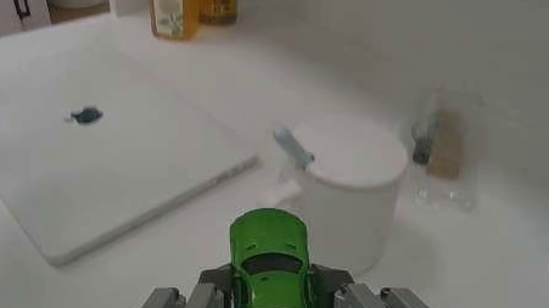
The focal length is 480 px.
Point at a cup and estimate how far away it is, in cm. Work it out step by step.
Pixel: (343, 192)
Edges: (281, 170), (393, 208)
Span in pixels = √((393 − 281)² + (208 − 170)²) = 118 px
True span ≈ 8.3 cm
Depth = focal length × true span ÷ span in pixels = 480 × 8.3 ÷ 118 = 33.8 cm
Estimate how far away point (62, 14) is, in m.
2.349
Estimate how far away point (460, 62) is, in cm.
58.3
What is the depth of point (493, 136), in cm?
52.4
